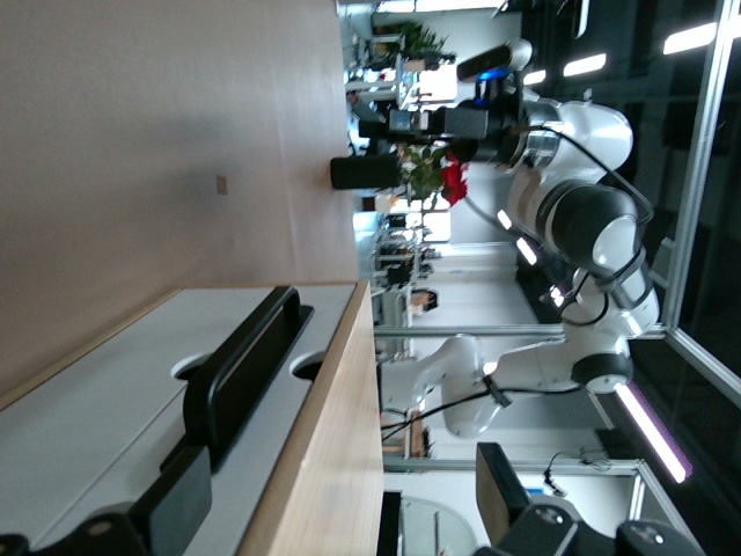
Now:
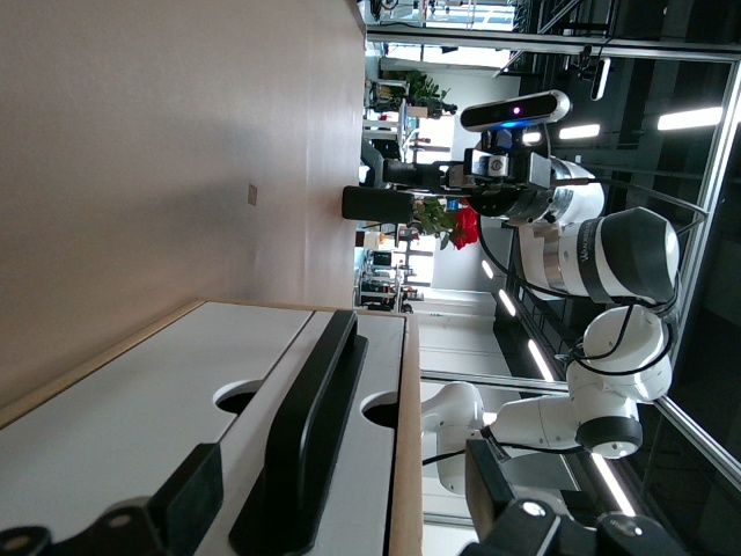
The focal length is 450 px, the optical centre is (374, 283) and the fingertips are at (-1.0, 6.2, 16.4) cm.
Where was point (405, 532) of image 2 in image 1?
[293, 455]
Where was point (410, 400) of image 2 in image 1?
[334, 356]
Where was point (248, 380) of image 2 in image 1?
[203, 354]
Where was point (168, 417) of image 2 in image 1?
[132, 390]
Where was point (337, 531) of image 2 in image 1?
[243, 458]
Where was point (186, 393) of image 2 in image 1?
[150, 370]
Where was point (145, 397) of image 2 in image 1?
[116, 377]
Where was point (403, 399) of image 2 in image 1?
[328, 356]
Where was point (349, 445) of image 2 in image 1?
[270, 397]
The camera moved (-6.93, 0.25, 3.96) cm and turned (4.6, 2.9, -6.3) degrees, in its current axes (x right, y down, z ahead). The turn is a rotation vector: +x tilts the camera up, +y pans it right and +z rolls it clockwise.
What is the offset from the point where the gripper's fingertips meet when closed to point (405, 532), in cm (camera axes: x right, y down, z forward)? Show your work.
Same point in image 1: (293, 455)
Lens distortion: small
With the camera's turn undone = (293, 455) rotated by (-4.6, -2.9, 6.3) degrees = (245, 488)
Disparity in x = 245 - 405 = -160 px
Pixels from centre = 245 - 374 = -129 px
Depth = (focal length * move right - pixels from centre * move ahead) / disparity = (450 * (-6.93) - (-129) * 3.96) / (-160) = (-3118.5 - (-510.84)) / (-160) = -2607.66 / (-160) = 16.3 cm
Right of the camera = (x - centre x) * depth / focal length = (405 - 374) * 16.3 / 450 = 1.1 cm
Down from the camera = (y - centre y) * depth / focal length = (532 - 283) * 16.3 / 450 = 9.0 cm
From the fingertips = (right, down, depth) - fingertips = (1.1, 9.0, 16.3) - (-1.0, 6.2, 16.4) = (2.1, 2.8, -0.1) cm
Between the fingers? no
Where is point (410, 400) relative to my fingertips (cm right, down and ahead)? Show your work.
Same point in image 1: (334, 356)
Lens distortion: small
With the camera's turn undone = (334, 356) rotated by (-4.6, -2.9, 6.3) degrees = (300, 388)
Disparity in x = 300 - 410 = -110 px
Pixels from centre = 300 - 374 = -74 px
Depth = (focal length * move right - pixels from centre * move ahead) / disparity = (450 * (-6.93) - (-74) * 3.96) / (-110) = (-3118.5 - (-293.04)) / (-110) = -2825.46 / (-110) = 25.7 cm
Right of the camera = (x - centre x) * depth / focal length = (410 - 374) * 25.7 / 450 = 2.1 cm
Down from the camera = (y - centre y) * depth / focal length = (400 - 283) * 25.7 / 450 = 6.7 cm
From the fingertips = (right, down, depth) - fingertips = (2.1, 6.7, 25.7) - (-1.0, 6.2, 16.4) = (3.1, 0.5, 9.3) cm
Between the fingers? no
